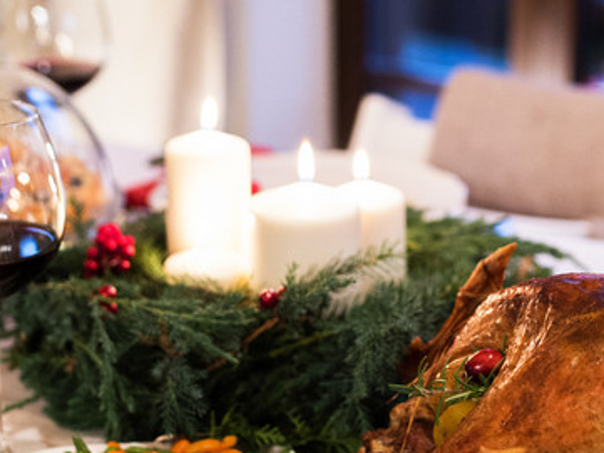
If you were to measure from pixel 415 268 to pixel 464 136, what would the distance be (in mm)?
1097

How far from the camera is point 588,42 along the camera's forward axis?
3859mm

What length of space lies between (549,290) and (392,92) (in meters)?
3.47

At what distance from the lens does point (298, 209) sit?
1267 millimetres

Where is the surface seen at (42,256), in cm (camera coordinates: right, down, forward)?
(-23, 3, 114)

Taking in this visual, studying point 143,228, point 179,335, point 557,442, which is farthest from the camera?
point 143,228

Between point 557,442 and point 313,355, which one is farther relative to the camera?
point 313,355

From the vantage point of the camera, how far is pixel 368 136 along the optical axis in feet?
8.50

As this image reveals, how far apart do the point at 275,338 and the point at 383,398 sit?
0.12 m

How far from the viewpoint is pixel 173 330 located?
1191mm

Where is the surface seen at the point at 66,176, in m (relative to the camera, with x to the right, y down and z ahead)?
(-0.30, -0.06, 1.68)

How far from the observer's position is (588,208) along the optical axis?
91.3 inches

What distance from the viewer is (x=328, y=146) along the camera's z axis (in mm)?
4537

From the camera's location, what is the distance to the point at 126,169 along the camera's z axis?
7.20ft

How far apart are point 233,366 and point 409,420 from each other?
215 millimetres

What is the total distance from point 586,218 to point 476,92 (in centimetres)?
34

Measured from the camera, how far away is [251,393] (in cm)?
123

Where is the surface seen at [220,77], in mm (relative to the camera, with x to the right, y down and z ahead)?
(-267, -489, 4276)

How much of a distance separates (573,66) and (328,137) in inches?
40.1

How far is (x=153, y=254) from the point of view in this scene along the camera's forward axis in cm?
139

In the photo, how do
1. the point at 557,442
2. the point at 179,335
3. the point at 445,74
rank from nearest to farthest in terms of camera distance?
the point at 557,442 < the point at 179,335 < the point at 445,74

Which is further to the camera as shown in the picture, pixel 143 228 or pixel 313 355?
pixel 143 228

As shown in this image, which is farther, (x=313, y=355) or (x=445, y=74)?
(x=445, y=74)
